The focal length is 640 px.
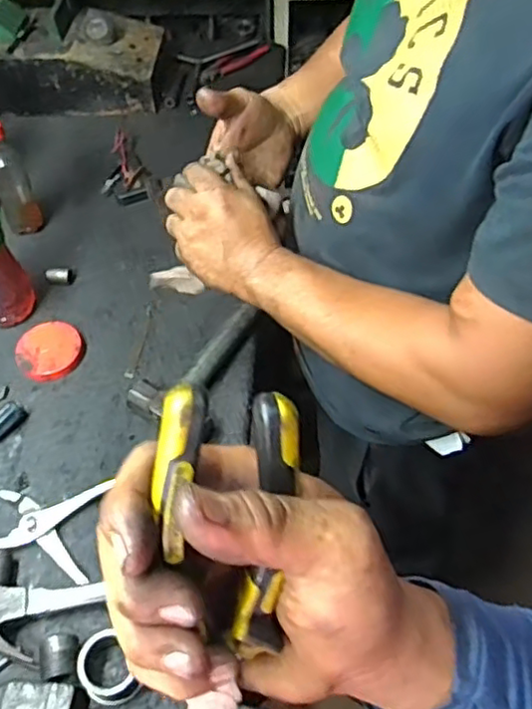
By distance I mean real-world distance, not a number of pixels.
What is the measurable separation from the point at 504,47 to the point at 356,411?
1.432 ft

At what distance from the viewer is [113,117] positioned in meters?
1.23

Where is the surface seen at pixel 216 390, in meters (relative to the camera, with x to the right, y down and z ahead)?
(-0.068, 0.049, 0.864)

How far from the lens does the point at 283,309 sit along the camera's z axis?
0.62m

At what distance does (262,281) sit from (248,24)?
6.153 feet

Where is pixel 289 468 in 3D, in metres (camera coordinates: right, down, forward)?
(0.008, 0.040, 0.228)

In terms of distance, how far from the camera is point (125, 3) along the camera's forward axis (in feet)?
6.79

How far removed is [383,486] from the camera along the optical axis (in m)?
0.86

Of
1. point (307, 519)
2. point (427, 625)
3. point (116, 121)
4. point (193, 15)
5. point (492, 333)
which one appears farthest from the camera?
point (193, 15)

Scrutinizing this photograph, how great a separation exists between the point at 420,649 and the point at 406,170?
376 millimetres

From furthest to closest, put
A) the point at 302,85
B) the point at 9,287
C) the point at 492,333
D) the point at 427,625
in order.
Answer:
the point at 9,287 > the point at 302,85 > the point at 492,333 > the point at 427,625

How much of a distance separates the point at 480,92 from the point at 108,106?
945mm

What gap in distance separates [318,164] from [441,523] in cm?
58.5

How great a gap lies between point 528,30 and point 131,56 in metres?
0.98

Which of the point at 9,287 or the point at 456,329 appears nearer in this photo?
the point at 456,329

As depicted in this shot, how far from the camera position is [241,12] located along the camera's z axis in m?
2.16

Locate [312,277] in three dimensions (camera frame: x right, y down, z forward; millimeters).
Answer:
(43, -73, 608)

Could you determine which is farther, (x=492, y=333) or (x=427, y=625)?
(x=492, y=333)

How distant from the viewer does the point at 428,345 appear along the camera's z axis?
50.4 cm

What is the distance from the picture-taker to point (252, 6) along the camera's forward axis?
7.016 feet

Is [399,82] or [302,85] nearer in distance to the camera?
[399,82]

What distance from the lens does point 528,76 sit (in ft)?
1.36

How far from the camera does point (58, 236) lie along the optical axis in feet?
3.34
